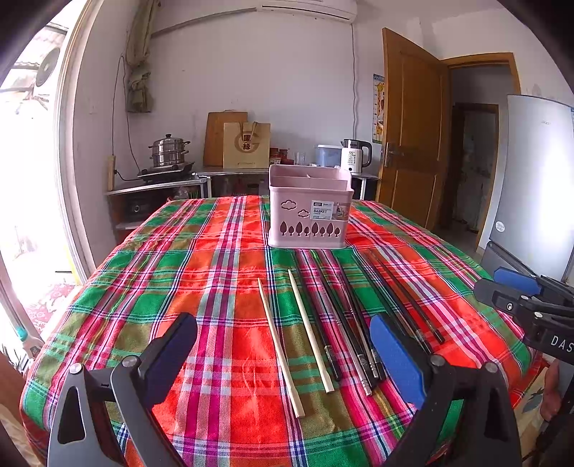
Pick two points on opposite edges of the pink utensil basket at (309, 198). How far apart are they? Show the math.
Actual size ≈ 13.8 cm
Edge pixels: (270, 206), (349, 207)
Size in the image = √((349 - 270)² + (207 - 206)²) = 79 px
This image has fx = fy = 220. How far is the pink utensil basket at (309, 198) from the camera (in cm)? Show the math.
Distance from the camera = focal length · actual size / size in the image = 220 · 13.8 / 79 = 38.4 cm
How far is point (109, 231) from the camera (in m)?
1.150
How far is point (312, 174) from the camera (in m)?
0.433
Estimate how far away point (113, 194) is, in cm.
109.2
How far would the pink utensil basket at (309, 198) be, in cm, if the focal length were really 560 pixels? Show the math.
Distance from the camera = focal length · actual size / size in the image = 560 · 13.8 / 79 = 97.8 cm
